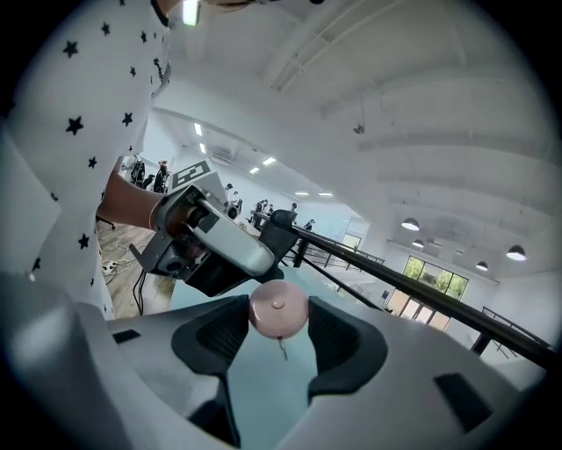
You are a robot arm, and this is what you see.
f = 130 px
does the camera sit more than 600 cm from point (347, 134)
no

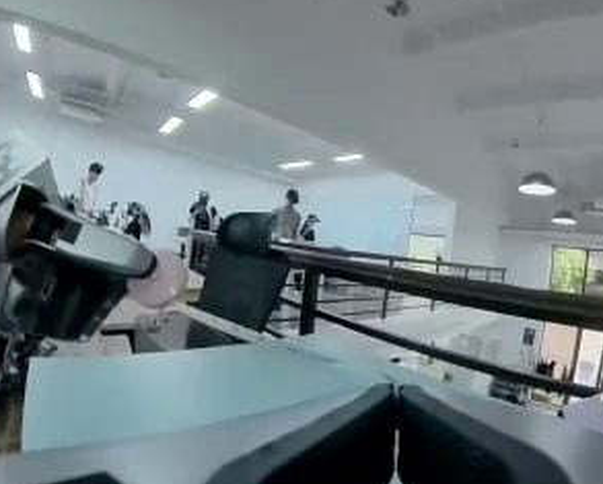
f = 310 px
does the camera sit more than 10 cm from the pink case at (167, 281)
yes

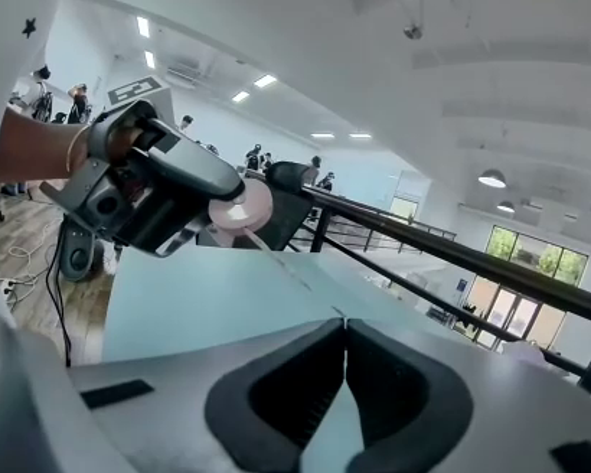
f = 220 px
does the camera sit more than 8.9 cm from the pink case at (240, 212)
yes

